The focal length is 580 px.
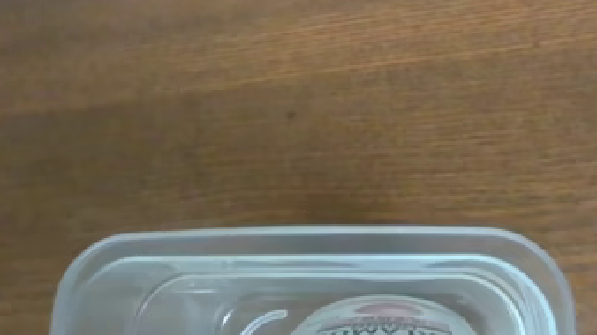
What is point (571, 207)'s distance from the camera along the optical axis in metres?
0.227

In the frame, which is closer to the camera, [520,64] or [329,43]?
[520,64]

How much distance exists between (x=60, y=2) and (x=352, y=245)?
0.246m

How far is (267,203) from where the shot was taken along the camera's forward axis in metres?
0.260

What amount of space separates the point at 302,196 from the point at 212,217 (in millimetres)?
43

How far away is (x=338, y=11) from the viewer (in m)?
0.276

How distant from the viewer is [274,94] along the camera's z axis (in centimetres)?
27.3

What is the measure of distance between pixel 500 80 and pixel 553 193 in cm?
5.5

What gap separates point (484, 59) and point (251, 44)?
11.1cm

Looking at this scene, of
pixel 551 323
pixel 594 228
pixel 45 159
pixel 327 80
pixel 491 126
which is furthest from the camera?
pixel 45 159

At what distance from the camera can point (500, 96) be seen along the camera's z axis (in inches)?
9.69

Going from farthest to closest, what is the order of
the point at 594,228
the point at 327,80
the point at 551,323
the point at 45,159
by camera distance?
the point at 45,159, the point at 327,80, the point at 594,228, the point at 551,323

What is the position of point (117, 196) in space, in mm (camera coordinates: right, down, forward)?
(-85, 14, 279)

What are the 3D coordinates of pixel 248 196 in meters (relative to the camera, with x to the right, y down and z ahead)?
(-0.022, 0.013, 0.263)

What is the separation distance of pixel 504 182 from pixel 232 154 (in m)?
0.123

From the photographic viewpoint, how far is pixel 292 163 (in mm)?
262

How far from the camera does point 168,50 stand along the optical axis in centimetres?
29.3

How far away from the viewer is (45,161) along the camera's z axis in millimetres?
293

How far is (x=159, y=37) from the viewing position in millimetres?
296

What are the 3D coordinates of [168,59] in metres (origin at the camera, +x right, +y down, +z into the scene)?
(-0.064, -0.054, 0.292)

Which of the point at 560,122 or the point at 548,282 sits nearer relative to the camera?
the point at 548,282

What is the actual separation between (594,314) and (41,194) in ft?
0.839

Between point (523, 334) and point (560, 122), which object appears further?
point (560, 122)
